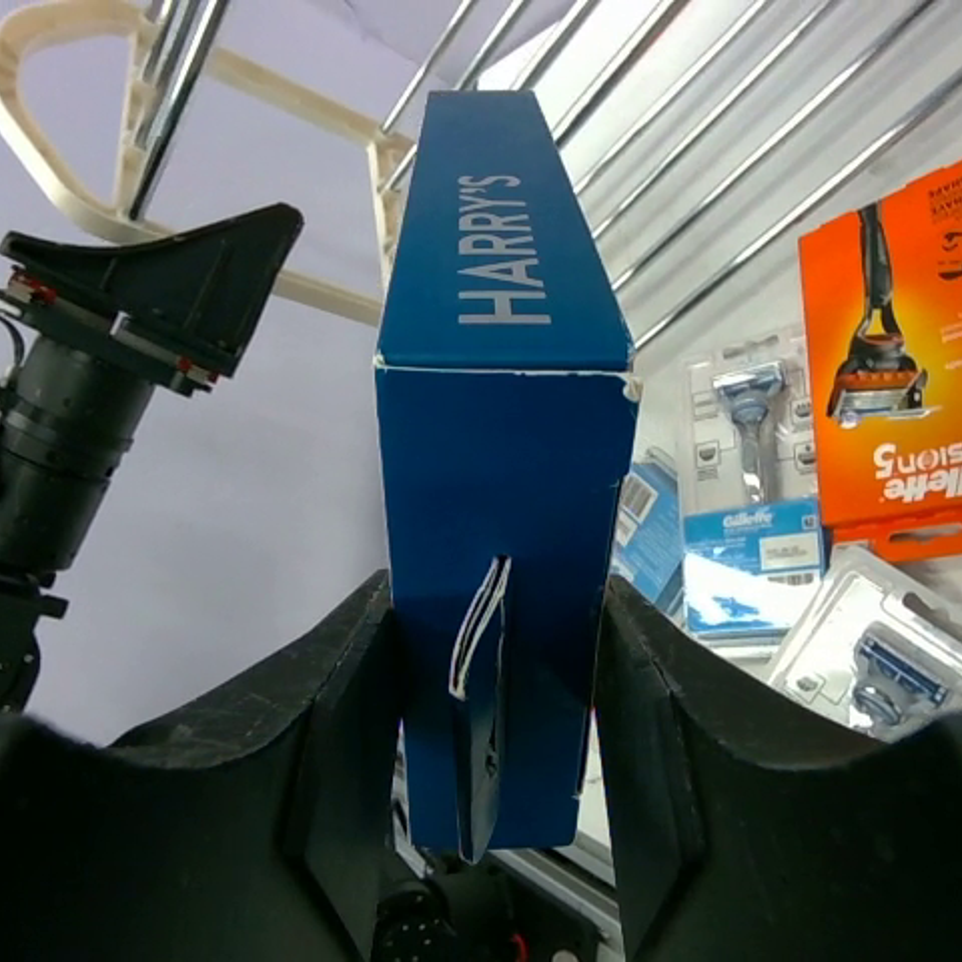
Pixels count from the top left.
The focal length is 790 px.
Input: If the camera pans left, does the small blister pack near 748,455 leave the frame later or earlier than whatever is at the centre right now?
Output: Earlier.
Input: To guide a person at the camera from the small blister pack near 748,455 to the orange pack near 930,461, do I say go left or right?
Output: Right.
